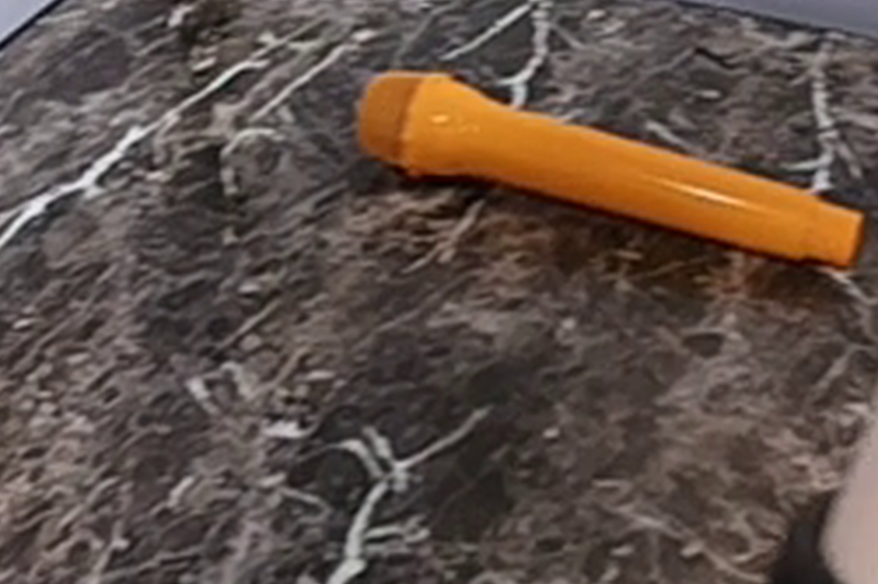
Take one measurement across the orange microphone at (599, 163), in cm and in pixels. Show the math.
Actual span ≈ 22.9 cm
Opposite edges: (363, 109), (861, 223)
Span in the image = √((861 - 363)² + (223 - 109)²) = 511 px
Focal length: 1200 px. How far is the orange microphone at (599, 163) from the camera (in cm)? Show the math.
Depth = focal length · actual span / span in the image = 1200 · 22.9 / 511 = 53.8 cm
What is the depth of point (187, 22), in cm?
66.7
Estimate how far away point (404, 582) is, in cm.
39.4
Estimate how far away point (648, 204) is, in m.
0.522
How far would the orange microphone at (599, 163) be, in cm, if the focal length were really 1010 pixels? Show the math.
Depth = focal length · actual span / span in the image = 1010 · 22.9 / 511 = 45.3 cm
